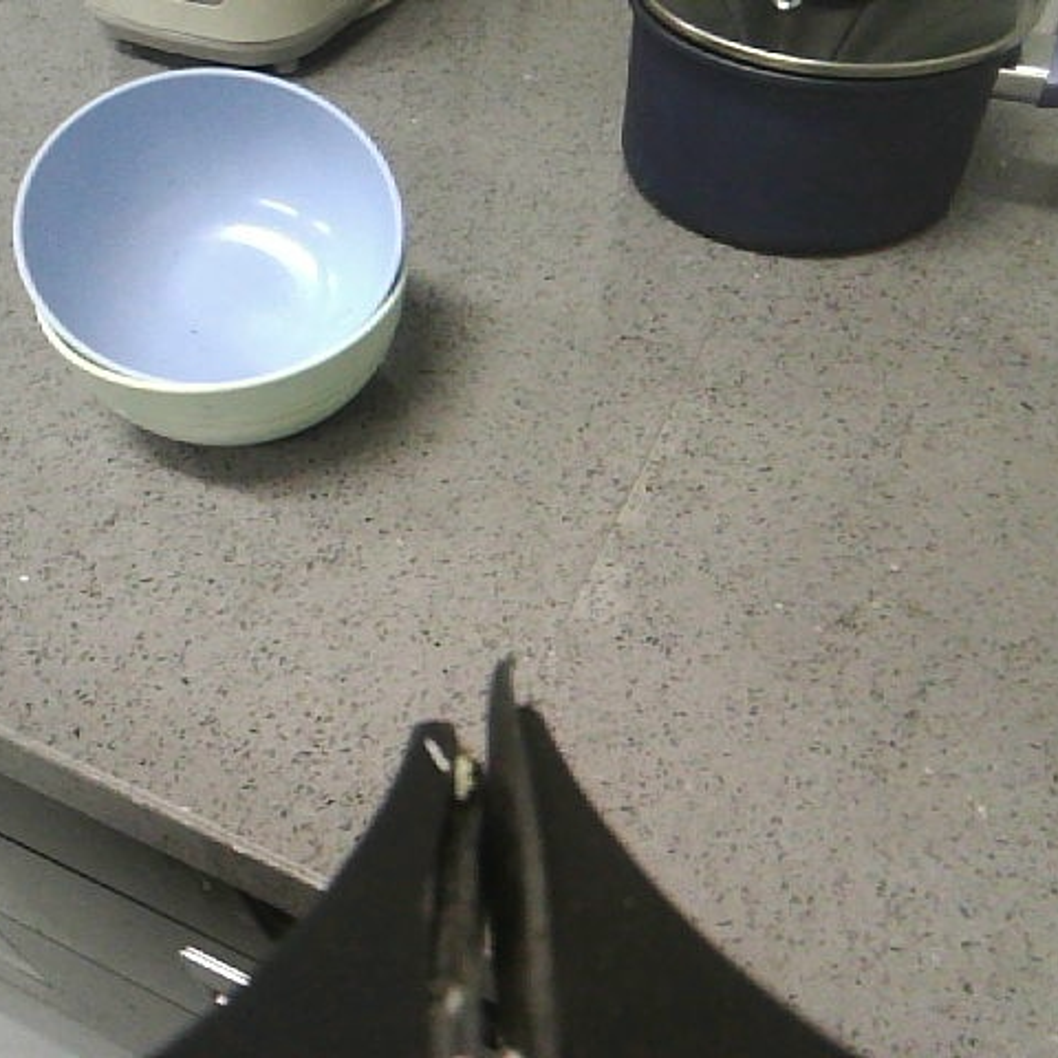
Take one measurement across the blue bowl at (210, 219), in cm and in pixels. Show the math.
Physical span ≈ 13.2 cm
Edges: (14, 225), (402, 225)
Span in the image = 402 − 14 = 388 px
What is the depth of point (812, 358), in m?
0.433
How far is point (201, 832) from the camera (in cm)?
31.4
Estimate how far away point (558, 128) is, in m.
0.550
